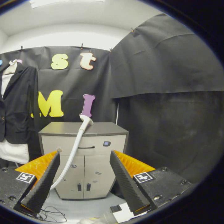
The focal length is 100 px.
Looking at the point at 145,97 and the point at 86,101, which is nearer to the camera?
the point at 145,97

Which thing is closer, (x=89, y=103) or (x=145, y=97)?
(x=145, y=97)

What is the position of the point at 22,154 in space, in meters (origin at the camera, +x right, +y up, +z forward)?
(-0.551, -0.328, 0.384)

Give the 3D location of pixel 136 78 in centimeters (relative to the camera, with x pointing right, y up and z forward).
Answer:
(21.2, 30.7, 75.8)

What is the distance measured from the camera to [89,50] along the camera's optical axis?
3.397 feet

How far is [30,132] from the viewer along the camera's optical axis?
474mm

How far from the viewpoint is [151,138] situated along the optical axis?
688mm

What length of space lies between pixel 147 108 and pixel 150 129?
182 millimetres

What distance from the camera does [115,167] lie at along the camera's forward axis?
11.7 cm

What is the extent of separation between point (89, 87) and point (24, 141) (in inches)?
35.36

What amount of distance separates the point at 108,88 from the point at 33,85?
79.1 centimetres

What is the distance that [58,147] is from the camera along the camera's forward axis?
1.536 feet

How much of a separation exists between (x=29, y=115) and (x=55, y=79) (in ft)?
2.08

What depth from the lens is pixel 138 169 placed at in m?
0.10

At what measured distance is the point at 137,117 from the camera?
0.85m

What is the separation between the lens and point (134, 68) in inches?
30.03
